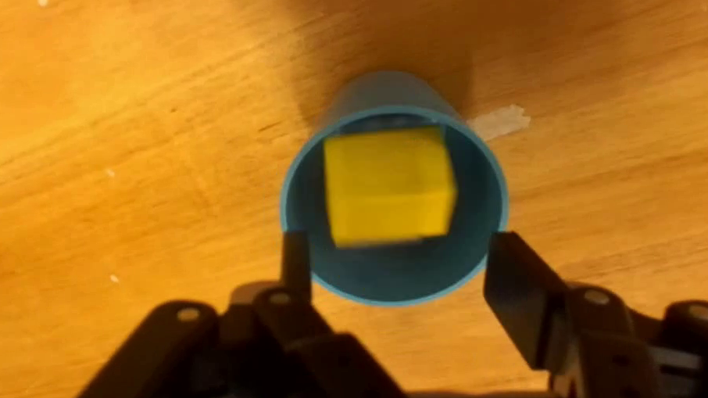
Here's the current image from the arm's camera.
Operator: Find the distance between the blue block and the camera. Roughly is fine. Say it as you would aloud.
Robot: not found
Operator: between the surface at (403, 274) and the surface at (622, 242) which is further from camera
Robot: the surface at (622, 242)
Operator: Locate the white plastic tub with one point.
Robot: no white plastic tub in view
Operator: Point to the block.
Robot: (388, 187)
